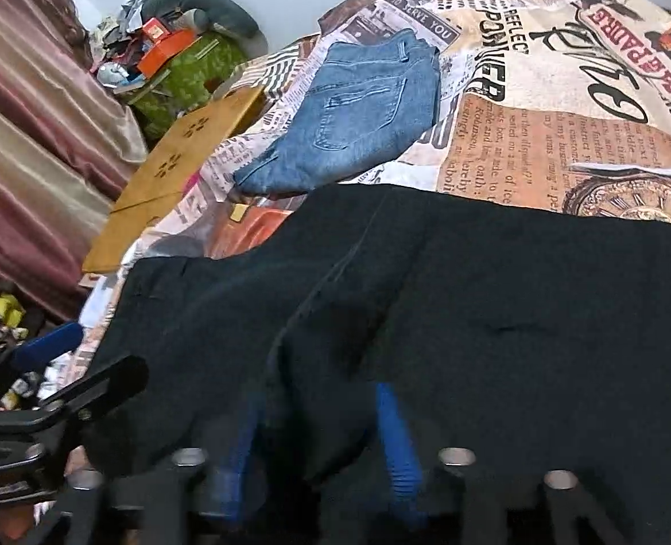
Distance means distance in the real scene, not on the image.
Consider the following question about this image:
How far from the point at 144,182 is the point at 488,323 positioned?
2.588ft

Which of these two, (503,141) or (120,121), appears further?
(120,121)

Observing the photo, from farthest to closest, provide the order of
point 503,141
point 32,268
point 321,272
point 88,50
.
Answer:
point 88,50
point 32,268
point 503,141
point 321,272

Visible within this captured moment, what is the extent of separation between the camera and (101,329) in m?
0.326

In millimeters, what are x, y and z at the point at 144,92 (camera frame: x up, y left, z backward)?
(826, 830, -1269)

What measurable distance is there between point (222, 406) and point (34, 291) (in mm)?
1523

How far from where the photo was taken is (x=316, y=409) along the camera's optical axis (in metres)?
0.135

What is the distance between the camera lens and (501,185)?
21.6 cm

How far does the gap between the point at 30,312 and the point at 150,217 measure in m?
0.932

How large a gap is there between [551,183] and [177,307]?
0.313 meters

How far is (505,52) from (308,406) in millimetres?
385

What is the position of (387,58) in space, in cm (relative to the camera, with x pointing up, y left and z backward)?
(30.9, -7.6, -43.9)

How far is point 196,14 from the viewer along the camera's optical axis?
3.781 feet

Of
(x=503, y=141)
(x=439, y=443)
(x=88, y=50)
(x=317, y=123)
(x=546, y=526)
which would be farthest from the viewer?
(x=88, y=50)

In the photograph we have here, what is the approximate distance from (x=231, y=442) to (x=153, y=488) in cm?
2.5

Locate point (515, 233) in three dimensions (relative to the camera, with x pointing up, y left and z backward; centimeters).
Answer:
(2.2, -9.2, -16.4)

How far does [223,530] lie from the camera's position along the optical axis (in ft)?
0.189

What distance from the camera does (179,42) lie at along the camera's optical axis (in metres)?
1.165

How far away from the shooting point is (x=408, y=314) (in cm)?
15.8

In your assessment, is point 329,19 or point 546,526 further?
point 329,19

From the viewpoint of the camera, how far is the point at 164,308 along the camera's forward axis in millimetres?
294

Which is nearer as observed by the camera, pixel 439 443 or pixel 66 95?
pixel 439 443

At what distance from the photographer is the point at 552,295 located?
0.137 meters
